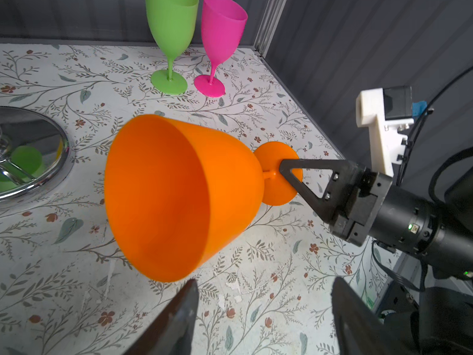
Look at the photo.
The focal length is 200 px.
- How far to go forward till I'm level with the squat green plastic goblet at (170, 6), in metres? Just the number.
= 0.328
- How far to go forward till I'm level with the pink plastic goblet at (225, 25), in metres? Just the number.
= 0.378
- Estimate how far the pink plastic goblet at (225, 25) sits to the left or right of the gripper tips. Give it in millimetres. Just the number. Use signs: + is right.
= -66
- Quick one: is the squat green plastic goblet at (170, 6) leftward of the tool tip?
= yes
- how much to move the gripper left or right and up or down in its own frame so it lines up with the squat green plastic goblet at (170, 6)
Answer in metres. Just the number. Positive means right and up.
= (-0.140, 0.161)
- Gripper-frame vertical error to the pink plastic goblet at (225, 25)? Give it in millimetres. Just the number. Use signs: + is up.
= 145
